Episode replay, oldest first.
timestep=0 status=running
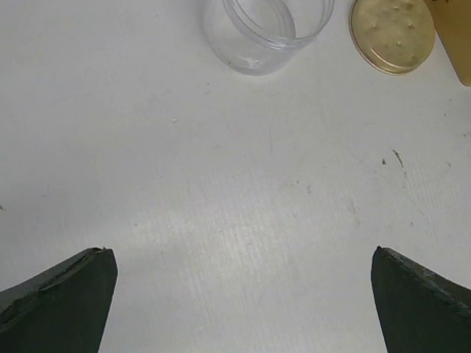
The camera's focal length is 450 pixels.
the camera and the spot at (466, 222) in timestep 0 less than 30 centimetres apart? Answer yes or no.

No

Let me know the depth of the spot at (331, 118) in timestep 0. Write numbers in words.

Thirty-eight centimetres

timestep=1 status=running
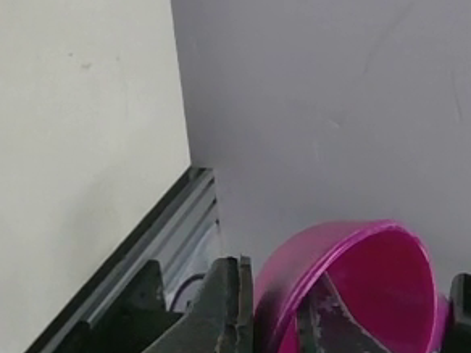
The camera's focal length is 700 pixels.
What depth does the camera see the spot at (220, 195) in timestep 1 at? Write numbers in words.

Ninety-three centimetres

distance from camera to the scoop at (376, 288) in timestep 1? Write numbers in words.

Fifteen centimetres

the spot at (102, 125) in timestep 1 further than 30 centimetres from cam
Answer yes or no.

Yes

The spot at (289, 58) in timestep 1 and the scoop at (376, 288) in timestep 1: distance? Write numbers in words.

Seventy centimetres

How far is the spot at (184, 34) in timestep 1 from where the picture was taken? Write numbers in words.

Eighty-four centimetres

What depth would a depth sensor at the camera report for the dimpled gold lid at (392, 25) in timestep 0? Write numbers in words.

Forty centimetres

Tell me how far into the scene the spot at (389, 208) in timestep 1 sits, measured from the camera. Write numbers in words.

Eighty-seven centimetres

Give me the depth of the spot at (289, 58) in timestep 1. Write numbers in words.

Eighty-three centimetres

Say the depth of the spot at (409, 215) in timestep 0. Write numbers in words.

Thirty-eight centimetres

